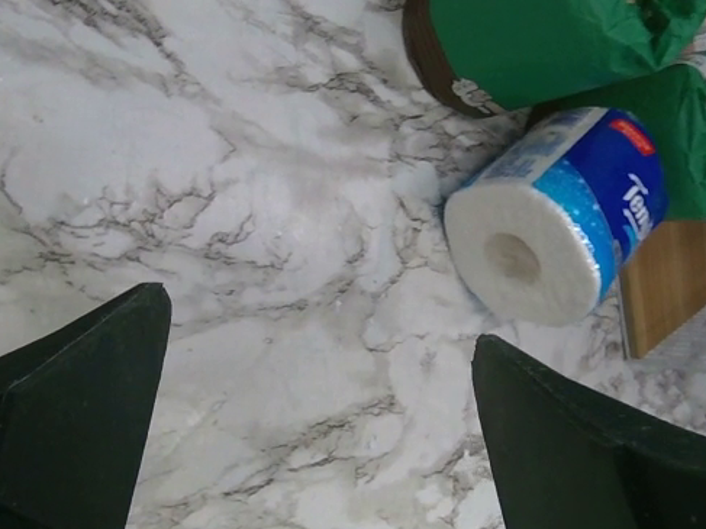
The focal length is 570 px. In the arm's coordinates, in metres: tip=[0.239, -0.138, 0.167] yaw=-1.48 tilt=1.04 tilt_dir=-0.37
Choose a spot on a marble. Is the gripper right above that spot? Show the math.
Marble: at (186, 106)
Spot straight below the gripper: (132, 317)
Error right in the image: about 0.025 m
Error up in the image: about 0.104 m
Image right, in the arm's axes = (cos(yaw), sin(yaw)) = (cos(-1.48), sin(-1.48)) = (0.091, -0.996)
Image up, in the arm's axes = (-sin(yaw), cos(yaw)) = (0.996, 0.091)
Move = error right * image right + error up * image up = 0.025 * (0.091, -0.996) + 0.104 * (0.996, 0.091) = (0.106, -0.015) m
Goal = tip + move = (0.239, -0.138) + (0.106, -0.015) = (0.345, -0.153) m
Length of the move = sqrt(0.106^2 + (-0.015)^2) = 0.107 m
Lined up (within 0.02 m)? 0.107 >= 0.02, so no
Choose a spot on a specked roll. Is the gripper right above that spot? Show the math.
Specked roll: at (544, 226)
Spot straight below the gripper: (132, 317)
Error right in the image: about 0.205 m
Error up in the image: about 0.048 m
Image right, in the arm's axes = (cos(yaw), sin(yaw)) = (cos(-1.48), sin(-1.48)) = (0.091, -0.996)
Image up, in the arm's axes = (-sin(yaw), cos(yaw)) = (0.996, 0.091)
Move = error right * image right + error up * image up = 0.205 * (0.091, -0.996) + 0.048 * (0.996, 0.091) = (0.066, -0.200) m
Goal = tip + move = (0.239, -0.138) + (0.066, -0.200) = (0.305, -0.338) m
Length of the move = sqrt(0.066^2 + (-0.200)^2) = 0.211 m
Lined up (within 0.02 m)? 0.211 >= 0.02, so no
